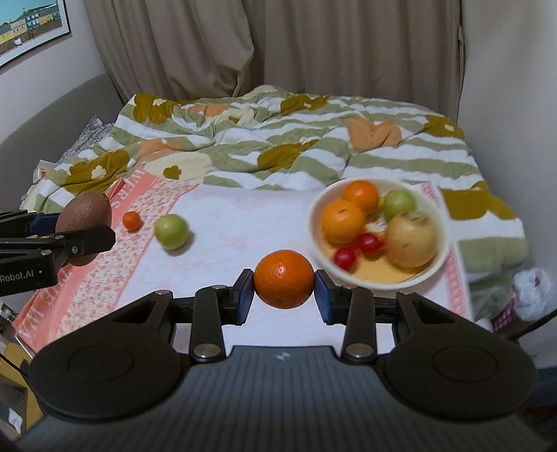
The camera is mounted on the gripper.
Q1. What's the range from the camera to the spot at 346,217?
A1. 31.8 cm

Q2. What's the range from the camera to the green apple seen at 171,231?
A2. 35.4 cm

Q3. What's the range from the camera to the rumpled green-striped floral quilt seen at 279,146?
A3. 89.6 cm

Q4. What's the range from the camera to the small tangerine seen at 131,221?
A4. 40.9 cm

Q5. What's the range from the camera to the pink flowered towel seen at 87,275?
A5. 35.3 cm

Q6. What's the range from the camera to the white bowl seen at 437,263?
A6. 27.1 cm

